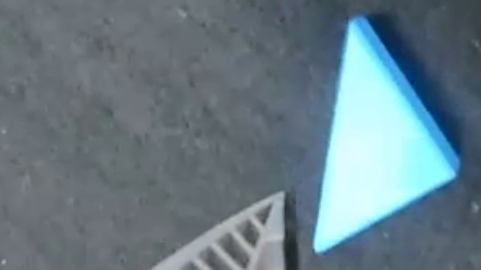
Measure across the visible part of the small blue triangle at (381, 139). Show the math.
Real size ≈ 2.4 cm
Edges: (330, 132), (458, 151)
Apparent size = √((458 − 330)² + (151 − 132)²) = 129 px
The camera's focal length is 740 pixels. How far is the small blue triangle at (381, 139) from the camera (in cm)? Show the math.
Depth = focal length × real size ÷ apparent size = 740 × 2.4 ÷ 129 = 13.8 cm
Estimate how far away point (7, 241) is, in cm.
18.4
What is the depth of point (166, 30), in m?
0.157
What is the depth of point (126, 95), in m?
0.164
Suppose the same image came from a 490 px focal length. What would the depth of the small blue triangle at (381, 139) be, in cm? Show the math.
Depth = focal length × real size ÷ apparent size = 490 × 2.4 ÷ 129 = 9.1 cm
